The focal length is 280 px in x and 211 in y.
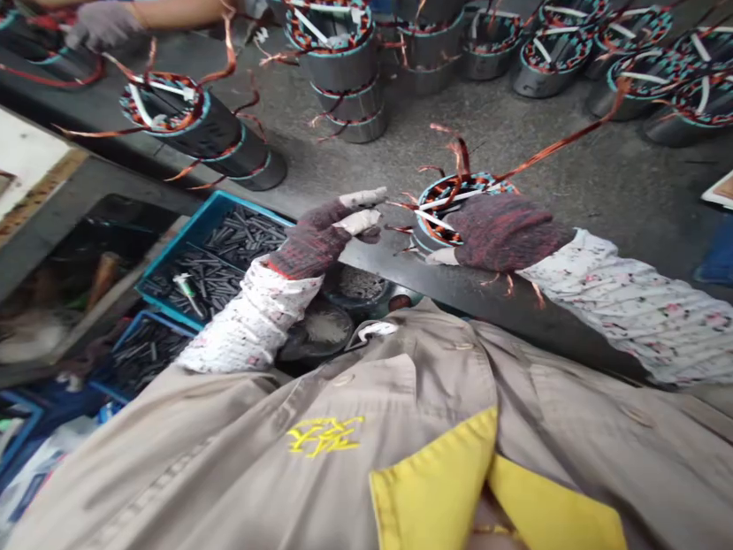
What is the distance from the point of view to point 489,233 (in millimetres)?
247

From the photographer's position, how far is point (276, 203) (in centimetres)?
58.6

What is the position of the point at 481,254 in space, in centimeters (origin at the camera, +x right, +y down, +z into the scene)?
(11.2, -2.6, 26.1)

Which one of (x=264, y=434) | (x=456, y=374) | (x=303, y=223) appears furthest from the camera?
(x=303, y=223)

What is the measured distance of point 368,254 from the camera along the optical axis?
558 millimetres

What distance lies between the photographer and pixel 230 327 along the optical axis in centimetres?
29.3

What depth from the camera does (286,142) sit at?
1.952 ft

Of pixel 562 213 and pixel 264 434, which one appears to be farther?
pixel 562 213

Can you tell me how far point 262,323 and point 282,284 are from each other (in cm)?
5.8

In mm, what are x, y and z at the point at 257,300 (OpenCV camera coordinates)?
(-110, 34, 293)

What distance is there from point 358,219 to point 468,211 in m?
0.113

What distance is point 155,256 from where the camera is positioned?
52.2 centimetres

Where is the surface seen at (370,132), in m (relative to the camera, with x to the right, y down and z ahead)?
(0.008, -0.376, 0.527)

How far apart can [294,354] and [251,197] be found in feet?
2.572

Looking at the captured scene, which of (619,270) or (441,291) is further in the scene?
(441,291)

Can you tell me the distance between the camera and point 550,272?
23.1 cm

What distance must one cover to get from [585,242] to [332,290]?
0.993m

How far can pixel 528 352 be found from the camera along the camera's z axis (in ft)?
0.910

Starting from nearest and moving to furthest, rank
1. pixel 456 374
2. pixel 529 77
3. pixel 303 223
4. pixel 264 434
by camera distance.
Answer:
pixel 264 434
pixel 456 374
pixel 303 223
pixel 529 77

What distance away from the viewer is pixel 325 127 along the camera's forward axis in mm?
575

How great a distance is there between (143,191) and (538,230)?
52.4cm

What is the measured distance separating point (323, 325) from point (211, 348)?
0.903m

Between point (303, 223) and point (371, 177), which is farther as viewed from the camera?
point (371, 177)
